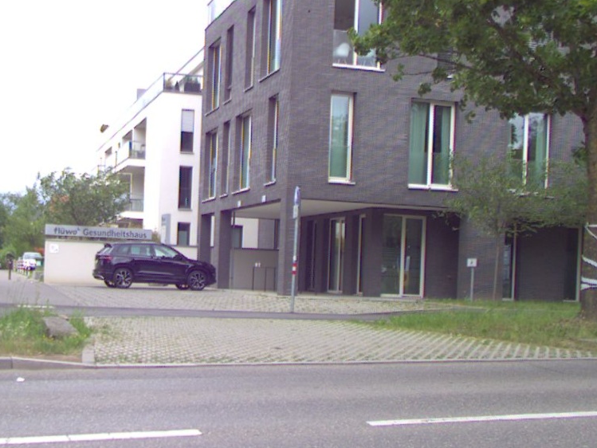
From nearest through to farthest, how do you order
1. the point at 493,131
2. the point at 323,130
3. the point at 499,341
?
1. the point at 499,341
2. the point at 323,130
3. the point at 493,131

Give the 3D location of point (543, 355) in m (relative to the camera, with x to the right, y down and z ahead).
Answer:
(3.36, 1.81, 12.00)

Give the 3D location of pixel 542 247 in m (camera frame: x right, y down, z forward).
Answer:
(8.17, 0.82, 29.55)

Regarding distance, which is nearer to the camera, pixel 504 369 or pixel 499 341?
pixel 504 369

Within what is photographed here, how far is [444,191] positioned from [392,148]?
2.16 metres

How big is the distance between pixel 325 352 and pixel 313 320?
5263 mm

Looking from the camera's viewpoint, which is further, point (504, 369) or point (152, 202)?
point (152, 202)

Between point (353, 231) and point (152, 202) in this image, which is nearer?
point (353, 231)

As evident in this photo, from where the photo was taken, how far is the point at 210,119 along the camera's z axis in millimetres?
32166

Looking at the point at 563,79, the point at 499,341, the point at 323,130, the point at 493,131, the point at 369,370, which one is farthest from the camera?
the point at 493,131

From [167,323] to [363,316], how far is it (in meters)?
5.57

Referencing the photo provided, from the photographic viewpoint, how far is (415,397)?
825 centimetres

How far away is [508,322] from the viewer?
51.9ft

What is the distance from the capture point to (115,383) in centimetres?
793

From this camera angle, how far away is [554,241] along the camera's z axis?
29701 mm

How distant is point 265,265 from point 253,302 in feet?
42.9

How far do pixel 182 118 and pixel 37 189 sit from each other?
427 inches

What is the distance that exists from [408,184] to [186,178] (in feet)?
67.6

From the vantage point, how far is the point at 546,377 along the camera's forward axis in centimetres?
1000

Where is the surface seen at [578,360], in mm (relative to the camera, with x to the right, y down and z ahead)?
(3754, 1830, 11809)

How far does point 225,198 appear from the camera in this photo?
29872 millimetres

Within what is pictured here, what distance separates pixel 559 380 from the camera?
9955 millimetres

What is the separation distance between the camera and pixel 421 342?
43.4 ft
